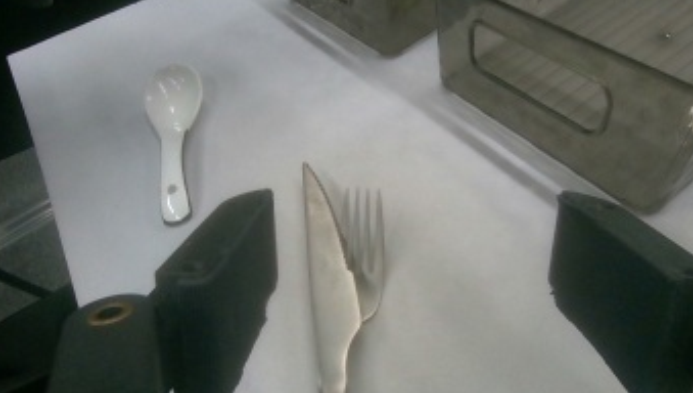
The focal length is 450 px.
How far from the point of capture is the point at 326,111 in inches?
11.72

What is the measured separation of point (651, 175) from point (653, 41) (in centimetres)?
14.1

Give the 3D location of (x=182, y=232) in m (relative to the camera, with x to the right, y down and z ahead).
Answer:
(-0.092, 0.020, 0.258)

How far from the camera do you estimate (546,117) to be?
0.718 ft

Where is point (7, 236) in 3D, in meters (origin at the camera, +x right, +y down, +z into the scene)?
(-0.883, 0.104, 1.210)

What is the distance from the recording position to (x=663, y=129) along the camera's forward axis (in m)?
0.166

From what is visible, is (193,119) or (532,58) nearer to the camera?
(532,58)

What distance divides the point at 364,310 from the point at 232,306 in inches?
5.29

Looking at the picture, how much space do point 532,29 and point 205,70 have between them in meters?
0.255

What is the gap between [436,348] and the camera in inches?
7.39

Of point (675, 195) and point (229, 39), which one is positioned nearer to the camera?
point (675, 195)

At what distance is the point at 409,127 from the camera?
0.892ft

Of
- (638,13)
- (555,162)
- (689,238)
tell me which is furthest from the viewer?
(638,13)

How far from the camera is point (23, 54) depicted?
431 millimetres

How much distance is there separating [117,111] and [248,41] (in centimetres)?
11.5

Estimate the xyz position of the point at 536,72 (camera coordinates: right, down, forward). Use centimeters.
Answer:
(12.2, -7.9, 27.5)

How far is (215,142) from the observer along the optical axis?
300mm

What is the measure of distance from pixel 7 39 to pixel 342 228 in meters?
1.219

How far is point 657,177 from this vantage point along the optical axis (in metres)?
0.184

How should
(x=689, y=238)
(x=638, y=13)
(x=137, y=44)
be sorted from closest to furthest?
(x=689, y=238) → (x=638, y=13) → (x=137, y=44)

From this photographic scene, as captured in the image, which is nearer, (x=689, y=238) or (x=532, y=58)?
(x=689, y=238)

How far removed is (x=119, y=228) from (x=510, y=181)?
0.225 m

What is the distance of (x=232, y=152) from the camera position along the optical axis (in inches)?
11.42
